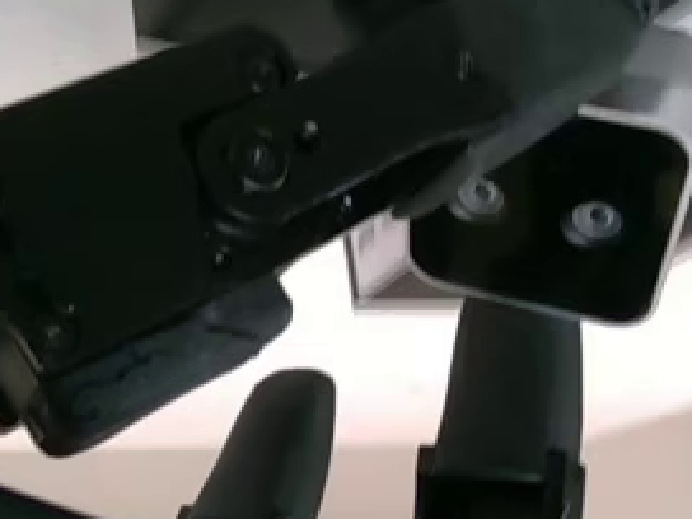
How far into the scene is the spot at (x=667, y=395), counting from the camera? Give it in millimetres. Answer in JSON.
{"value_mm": 782}
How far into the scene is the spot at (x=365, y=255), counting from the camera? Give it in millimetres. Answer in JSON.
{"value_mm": 324}
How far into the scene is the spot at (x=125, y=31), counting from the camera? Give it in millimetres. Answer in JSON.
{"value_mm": 234}
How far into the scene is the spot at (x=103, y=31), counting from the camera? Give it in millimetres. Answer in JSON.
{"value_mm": 233}
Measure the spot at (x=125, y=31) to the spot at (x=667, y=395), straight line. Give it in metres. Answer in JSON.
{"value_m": 0.647}
